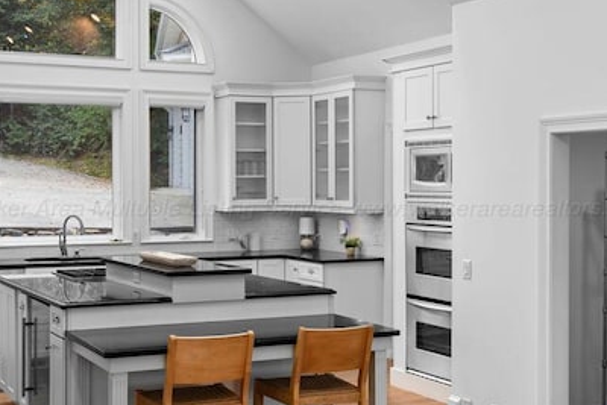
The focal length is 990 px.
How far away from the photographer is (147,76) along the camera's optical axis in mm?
9129

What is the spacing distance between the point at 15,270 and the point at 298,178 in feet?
8.92

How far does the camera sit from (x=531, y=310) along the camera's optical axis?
19.0ft

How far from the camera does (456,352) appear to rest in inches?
254

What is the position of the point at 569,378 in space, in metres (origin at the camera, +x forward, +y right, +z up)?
(6.74, 1.80, -1.19)

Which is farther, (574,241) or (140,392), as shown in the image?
(574,241)

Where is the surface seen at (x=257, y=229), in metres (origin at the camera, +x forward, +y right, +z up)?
(9.68, -0.46, -0.27)

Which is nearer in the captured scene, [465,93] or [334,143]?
[465,93]

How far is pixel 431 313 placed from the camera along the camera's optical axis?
23.2ft

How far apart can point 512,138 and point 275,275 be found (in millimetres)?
3648

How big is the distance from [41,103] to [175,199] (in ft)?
5.10

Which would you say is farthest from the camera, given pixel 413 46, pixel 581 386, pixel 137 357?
pixel 413 46

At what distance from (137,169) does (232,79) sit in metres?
1.30

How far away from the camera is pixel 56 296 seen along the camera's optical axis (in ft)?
18.9

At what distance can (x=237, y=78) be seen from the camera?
9.54 metres

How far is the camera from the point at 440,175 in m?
6.95

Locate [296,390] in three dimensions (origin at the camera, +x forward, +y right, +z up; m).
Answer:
(5.06, -0.04, -0.97)

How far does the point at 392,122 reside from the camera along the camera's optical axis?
26.9ft

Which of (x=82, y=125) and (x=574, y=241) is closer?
(x=574, y=241)

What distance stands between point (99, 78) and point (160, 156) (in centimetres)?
97

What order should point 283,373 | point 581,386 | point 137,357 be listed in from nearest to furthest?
point 137,357
point 283,373
point 581,386

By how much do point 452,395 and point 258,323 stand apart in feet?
5.30

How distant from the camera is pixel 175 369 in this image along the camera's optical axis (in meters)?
4.68
